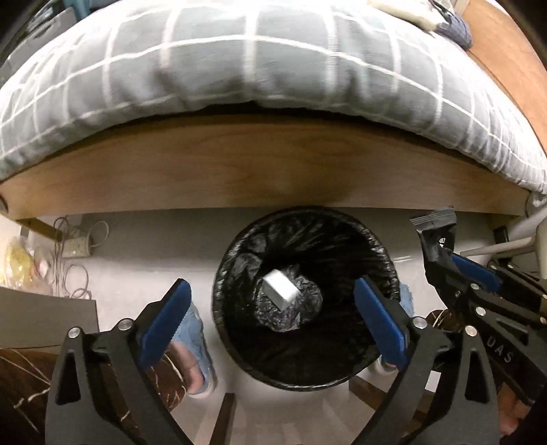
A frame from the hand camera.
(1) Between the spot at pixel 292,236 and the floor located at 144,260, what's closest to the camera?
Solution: The spot at pixel 292,236.
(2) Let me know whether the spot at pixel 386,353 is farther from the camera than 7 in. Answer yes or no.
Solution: No.
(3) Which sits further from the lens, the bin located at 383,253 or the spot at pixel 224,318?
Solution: The bin located at 383,253.
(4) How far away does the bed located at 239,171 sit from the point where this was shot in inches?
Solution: ~8.5 in.
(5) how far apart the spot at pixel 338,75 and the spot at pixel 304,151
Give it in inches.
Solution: ~3.7 in.
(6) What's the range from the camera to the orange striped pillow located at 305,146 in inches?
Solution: I don't see the orange striped pillow anywhere in the frame.
